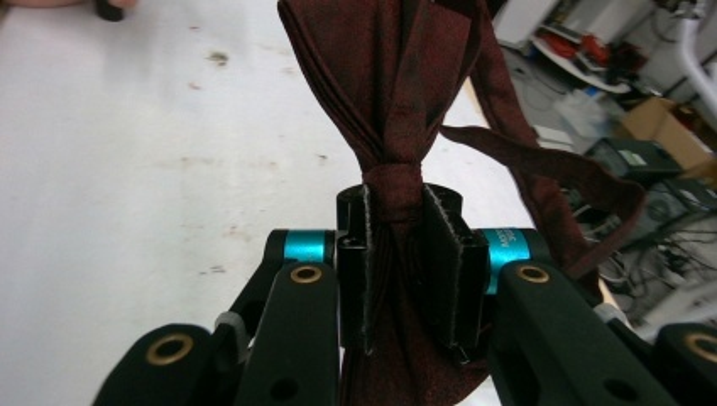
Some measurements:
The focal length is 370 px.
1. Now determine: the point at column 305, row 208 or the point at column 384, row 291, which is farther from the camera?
point at column 305, row 208
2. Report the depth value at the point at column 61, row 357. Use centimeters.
18.9
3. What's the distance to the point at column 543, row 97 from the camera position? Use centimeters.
246.0
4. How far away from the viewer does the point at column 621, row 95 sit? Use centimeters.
287.5
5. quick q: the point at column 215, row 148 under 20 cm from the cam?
no
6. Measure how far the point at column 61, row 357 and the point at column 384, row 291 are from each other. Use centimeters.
19.5
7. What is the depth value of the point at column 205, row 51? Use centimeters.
37.6
